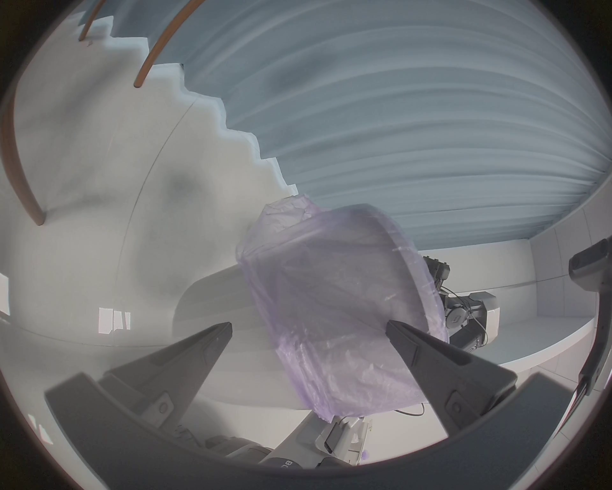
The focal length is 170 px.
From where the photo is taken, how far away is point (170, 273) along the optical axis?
0.350 m

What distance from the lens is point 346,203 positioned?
1.008 meters

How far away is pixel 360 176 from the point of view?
782 mm

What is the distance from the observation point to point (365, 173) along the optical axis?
755 millimetres

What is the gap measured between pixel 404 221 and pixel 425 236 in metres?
0.455

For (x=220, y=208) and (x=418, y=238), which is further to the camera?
(x=418, y=238)

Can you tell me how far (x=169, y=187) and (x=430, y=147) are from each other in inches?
37.49

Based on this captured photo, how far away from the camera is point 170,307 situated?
0.335 meters

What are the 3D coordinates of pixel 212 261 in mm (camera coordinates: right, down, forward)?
(-301, 52, 484)

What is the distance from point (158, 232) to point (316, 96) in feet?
2.088

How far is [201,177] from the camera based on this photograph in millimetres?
442

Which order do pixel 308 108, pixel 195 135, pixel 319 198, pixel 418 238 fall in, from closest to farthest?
pixel 195 135 < pixel 308 108 < pixel 319 198 < pixel 418 238

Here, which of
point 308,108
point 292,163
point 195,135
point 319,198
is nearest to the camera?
point 195,135

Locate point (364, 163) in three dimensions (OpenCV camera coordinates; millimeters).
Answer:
(264, -372, 676)

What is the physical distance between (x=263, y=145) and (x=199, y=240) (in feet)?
1.575

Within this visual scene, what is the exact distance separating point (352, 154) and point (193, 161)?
0.630 meters

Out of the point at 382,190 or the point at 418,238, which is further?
the point at 418,238

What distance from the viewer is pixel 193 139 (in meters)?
0.402

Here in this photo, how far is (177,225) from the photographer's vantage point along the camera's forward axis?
377 mm

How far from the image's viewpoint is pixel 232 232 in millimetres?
575

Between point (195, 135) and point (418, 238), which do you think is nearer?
point (195, 135)

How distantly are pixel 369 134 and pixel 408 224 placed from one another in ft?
2.929

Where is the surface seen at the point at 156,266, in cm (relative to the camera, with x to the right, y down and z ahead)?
(-36.6, 5.1, 31.5)
